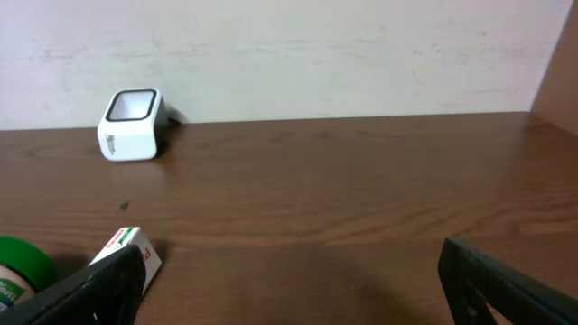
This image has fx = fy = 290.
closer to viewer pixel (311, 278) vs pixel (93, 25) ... pixel (311, 278)
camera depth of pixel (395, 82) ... 59 cm
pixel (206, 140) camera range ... 54 cm
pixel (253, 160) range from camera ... 48 cm
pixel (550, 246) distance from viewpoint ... 31 cm
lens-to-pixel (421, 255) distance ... 30 cm
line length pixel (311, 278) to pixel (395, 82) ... 46 cm
